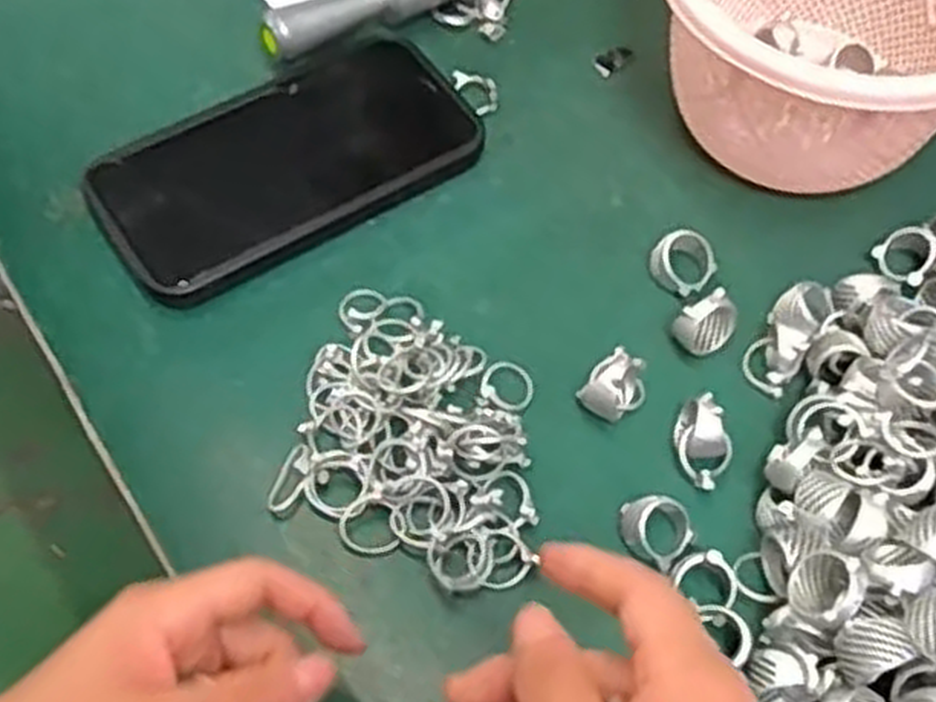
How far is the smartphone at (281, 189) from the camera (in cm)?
43.2
